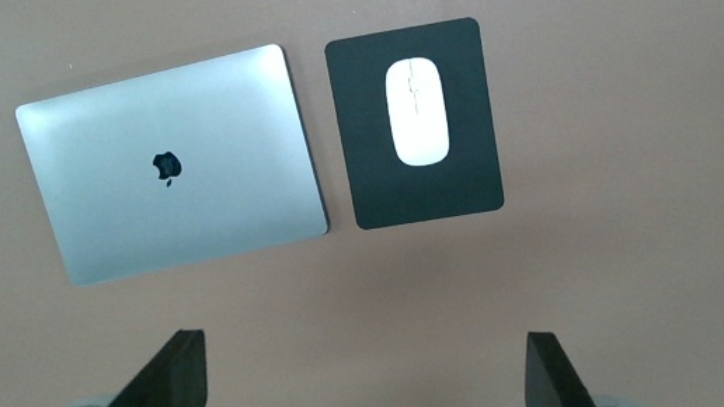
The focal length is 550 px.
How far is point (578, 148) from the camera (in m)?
0.58
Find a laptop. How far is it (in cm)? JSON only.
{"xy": [174, 167], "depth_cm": 58.6}
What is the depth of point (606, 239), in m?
0.59
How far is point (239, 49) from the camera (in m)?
0.57
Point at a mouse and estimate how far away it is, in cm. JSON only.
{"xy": [417, 112], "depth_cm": 57.7}
